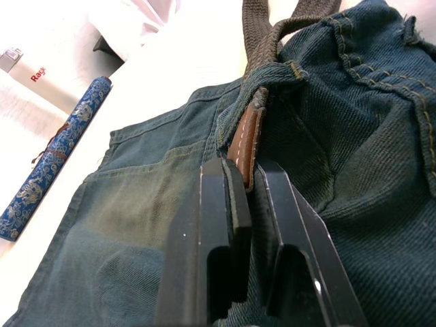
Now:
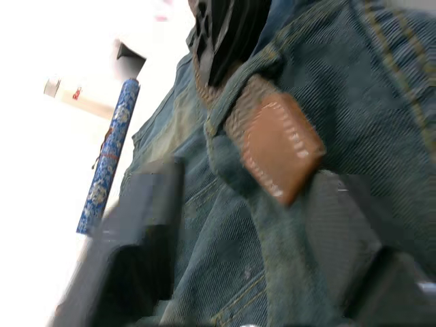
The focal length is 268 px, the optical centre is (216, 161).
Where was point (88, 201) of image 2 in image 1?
[16, 199]
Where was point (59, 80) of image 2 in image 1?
[20, 55]
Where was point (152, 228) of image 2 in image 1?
on the gripper
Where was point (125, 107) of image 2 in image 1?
[89, 105]
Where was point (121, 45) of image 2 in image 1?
[101, 38]
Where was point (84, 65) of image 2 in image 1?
[55, 46]
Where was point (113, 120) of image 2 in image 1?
[72, 115]
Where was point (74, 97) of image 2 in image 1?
[33, 78]
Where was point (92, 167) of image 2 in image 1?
[32, 161]
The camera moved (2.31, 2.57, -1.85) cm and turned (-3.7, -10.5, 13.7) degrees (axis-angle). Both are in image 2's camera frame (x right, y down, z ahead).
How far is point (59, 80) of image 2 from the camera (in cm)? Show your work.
Match in image 1: (20, 55)
Lens distortion: small
With the camera's turn undone = (20, 55) rotated by (3.7, 10.5, -13.7) degrees = (65, 88)
Shift in y = 88 - 80 = 8 px, too small to triangulate
Depth by eye ≈ 66.5 cm
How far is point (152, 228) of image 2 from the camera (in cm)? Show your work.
Match in image 1: it moves with the camera, so can't triangulate
Depth by eye ≈ 5.8 cm
